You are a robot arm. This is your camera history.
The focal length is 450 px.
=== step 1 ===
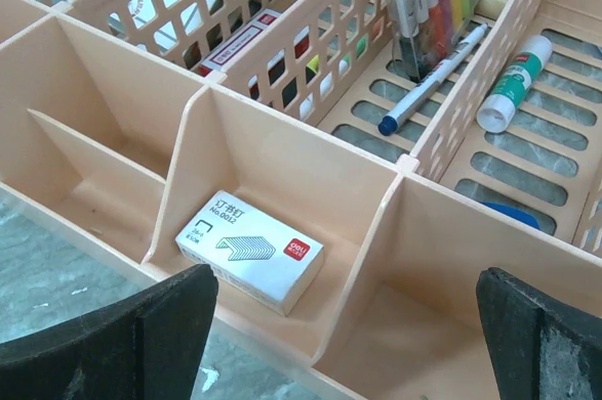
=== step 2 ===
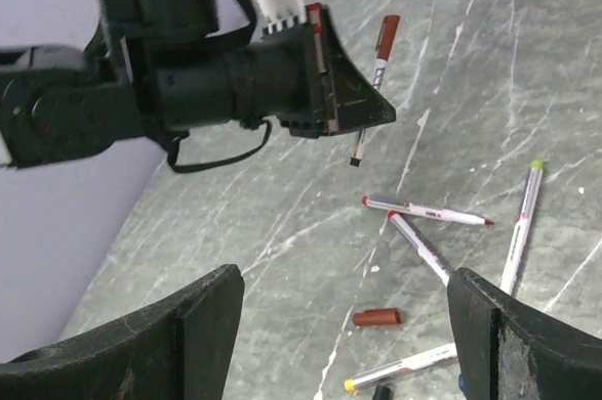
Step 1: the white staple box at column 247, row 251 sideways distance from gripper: 1.6in left
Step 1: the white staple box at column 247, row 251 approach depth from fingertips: 1.0in
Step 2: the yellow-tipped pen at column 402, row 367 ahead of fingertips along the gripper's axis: 1.9in
